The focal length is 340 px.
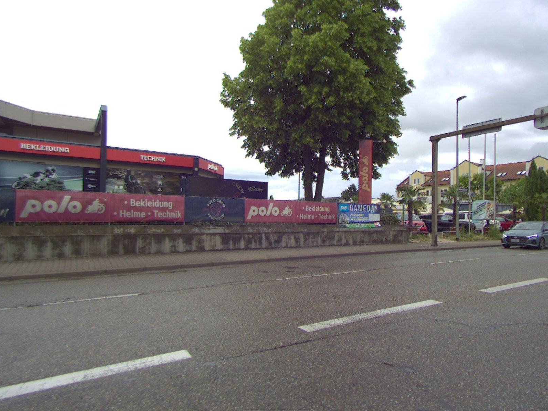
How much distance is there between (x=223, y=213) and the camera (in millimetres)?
13385

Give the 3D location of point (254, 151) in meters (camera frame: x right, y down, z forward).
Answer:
(-1.28, -3.49, 22.75)

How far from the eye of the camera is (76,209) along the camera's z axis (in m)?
10.9

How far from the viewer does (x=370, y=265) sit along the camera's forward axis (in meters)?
10.1

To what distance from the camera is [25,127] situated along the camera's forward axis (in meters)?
30.9

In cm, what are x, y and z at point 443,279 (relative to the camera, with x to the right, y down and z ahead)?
(386, 163, 761)

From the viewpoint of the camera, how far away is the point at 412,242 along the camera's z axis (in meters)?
18.0

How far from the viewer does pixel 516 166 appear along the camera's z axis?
7115 centimetres

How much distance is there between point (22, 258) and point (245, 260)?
650 cm

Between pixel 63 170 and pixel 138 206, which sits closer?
pixel 138 206

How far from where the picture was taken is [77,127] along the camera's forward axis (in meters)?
31.7

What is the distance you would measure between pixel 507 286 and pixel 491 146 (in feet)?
73.6

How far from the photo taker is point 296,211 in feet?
50.1

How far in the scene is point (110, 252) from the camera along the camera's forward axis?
438 inches

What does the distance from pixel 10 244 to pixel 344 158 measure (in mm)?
20969

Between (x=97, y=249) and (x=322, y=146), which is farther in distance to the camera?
(x=322, y=146)

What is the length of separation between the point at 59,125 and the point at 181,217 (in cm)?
2550

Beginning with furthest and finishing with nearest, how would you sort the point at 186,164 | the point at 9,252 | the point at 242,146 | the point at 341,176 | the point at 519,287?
the point at 186,164 → the point at 341,176 → the point at 242,146 → the point at 9,252 → the point at 519,287

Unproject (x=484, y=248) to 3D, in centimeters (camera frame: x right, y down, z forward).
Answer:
(993, 195, 1580)

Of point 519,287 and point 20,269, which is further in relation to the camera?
point 20,269

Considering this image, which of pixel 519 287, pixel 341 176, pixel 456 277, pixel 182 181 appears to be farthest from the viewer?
pixel 341 176

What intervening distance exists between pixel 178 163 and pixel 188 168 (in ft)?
3.56

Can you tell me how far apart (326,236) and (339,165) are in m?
11.7
